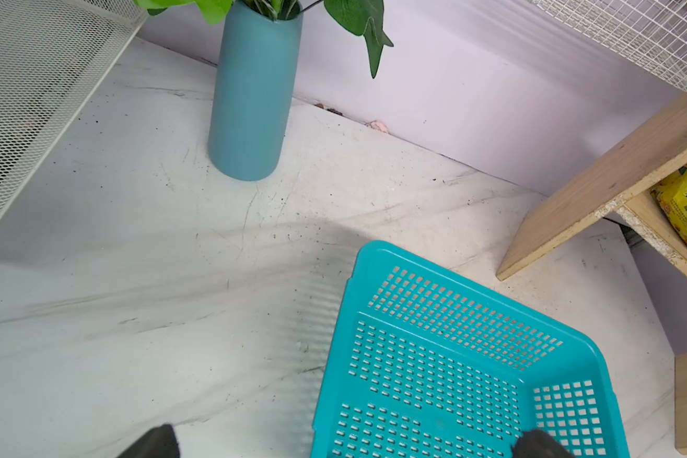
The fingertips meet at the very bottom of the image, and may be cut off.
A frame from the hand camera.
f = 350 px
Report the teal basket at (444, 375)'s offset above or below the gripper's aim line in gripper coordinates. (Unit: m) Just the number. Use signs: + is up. -0.265
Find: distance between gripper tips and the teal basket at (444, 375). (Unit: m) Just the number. 0.409
